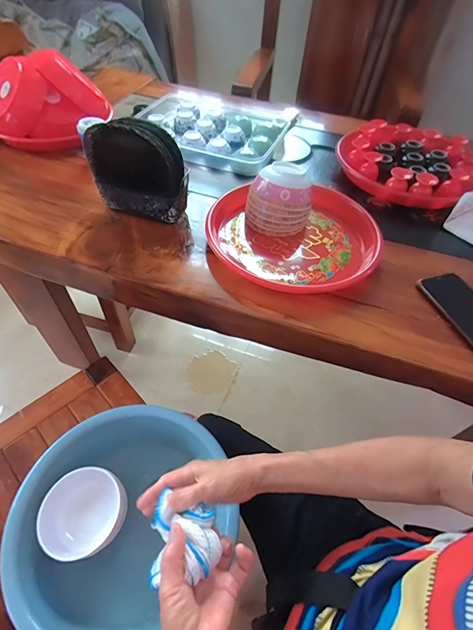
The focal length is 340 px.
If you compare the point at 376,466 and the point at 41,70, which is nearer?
the point at 376,466

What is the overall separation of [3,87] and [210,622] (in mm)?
1002

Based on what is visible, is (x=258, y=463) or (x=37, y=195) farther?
(x=37, y=195)

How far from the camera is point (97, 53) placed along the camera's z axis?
5.503 ft

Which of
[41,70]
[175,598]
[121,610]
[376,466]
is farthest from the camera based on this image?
[41,70]

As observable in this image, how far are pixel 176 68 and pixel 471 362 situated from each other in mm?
2331

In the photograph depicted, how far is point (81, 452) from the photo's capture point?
1.810ft

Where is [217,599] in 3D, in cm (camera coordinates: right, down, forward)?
(-2.0, 28.7, 34.5)

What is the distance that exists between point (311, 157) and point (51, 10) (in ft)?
6.482

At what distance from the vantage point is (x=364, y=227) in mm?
621

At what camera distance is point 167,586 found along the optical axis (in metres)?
0.326

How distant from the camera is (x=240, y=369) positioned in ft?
4.169

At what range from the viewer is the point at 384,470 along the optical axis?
1.249ft

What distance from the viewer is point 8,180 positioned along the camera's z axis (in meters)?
0.691

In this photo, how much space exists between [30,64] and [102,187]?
0.376 m

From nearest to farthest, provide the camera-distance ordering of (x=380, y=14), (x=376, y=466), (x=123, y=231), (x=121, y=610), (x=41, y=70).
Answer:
1. (x=376, y=466)
2. (x=121, y=610)
3. (x=123, y=231)
4. (x=41, y=70)
5. (x=380, y=14)

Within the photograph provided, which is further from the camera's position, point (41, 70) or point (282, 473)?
point (41, 70)

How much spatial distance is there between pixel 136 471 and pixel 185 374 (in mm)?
639

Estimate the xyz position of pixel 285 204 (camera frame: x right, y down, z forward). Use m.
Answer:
(0.081, -0.185, 0.573)

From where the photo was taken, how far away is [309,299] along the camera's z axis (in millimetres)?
511

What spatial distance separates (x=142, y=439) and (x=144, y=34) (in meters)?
1.999

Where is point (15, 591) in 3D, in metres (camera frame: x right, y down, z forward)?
(-0.279, 0.350, 0.432)

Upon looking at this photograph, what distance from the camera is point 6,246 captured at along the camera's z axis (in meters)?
0.588
